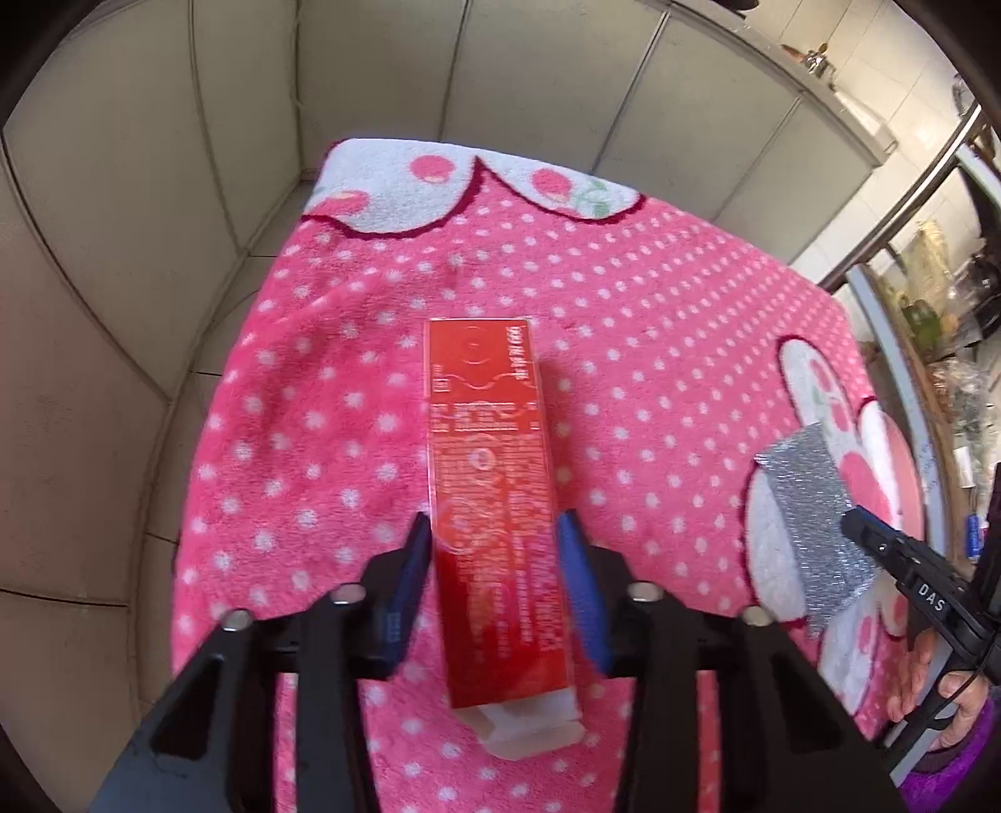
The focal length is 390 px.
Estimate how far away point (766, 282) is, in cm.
25.8
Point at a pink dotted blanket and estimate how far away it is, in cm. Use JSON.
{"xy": [682, 348], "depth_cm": 20.2}
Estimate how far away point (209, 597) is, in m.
0.10
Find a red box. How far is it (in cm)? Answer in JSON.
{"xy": [488, 455], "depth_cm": 12.5}
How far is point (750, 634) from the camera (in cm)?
6.0
